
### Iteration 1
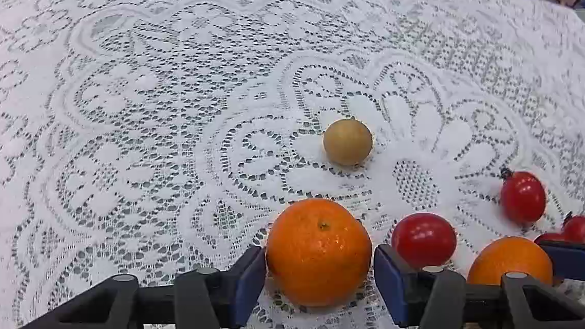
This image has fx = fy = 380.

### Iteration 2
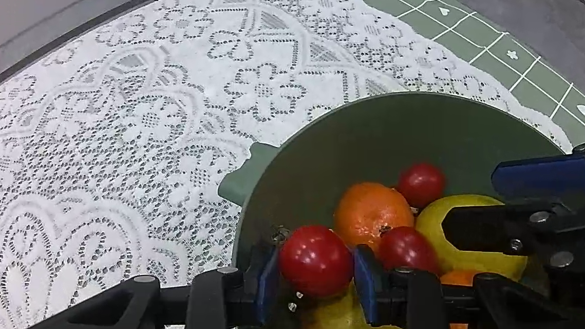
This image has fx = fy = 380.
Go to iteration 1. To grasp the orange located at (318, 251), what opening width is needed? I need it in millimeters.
around 43 mm
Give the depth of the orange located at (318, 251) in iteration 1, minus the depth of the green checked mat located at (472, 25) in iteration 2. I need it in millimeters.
-264 mm
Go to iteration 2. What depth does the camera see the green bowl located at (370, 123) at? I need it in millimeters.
around 206 mm
